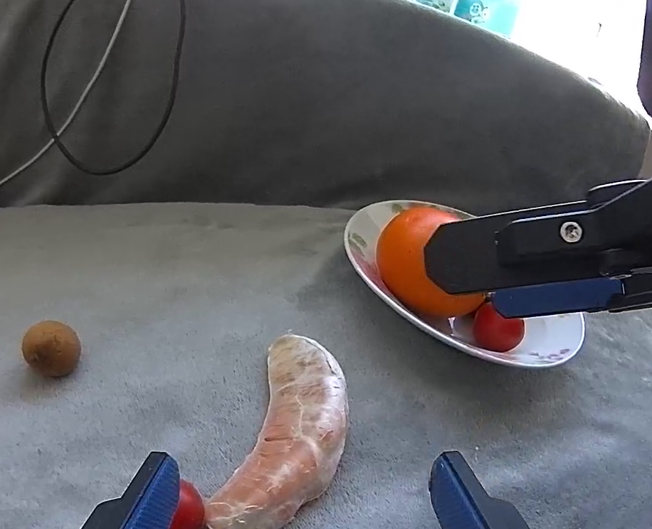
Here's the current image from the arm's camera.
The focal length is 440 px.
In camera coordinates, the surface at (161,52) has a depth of 28.2 cm.
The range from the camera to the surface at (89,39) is 25.5 cm.
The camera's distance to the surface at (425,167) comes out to 41.2 cm.
